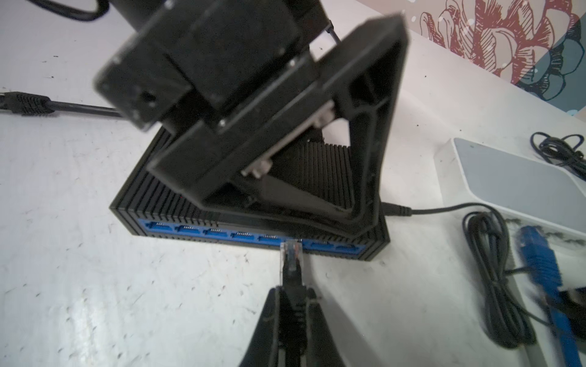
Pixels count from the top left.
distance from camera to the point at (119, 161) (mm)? Its depth is about 144 mm.
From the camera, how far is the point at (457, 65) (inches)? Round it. Approximately 14 in.
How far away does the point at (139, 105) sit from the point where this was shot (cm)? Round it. About 5 cm.
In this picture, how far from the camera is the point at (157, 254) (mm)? The point at (157, 254) sits about 113 mm away.
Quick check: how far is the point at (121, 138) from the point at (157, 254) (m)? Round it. ~0.10 m
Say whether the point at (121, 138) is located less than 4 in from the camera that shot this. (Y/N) N.
